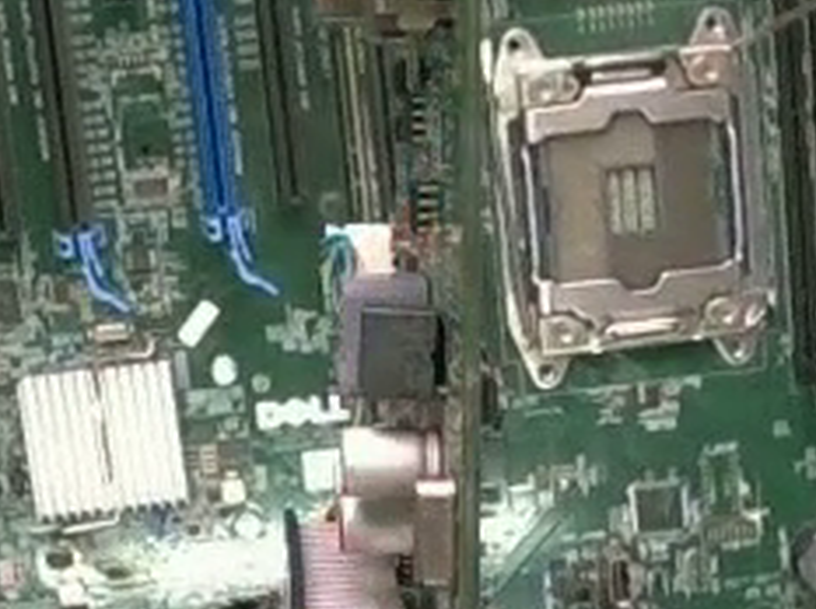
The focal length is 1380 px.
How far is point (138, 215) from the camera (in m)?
0.390
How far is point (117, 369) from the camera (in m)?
0.390
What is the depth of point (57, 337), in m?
0.394
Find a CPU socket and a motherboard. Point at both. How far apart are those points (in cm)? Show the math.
CPU socket: at (628, 173), depth ≈ 39.0 cm
Motherboard: at (110, 152), depth ≈ 38.7 cm
Gap in the image plane ≈ 14.6 cm
Depth gap = 39.0 - 38.7 = 0.3 cm
Straight-line distance = √(gap in the image plane² + depth gap²) = √(14.6² + 0.3²) = 14.6 cm
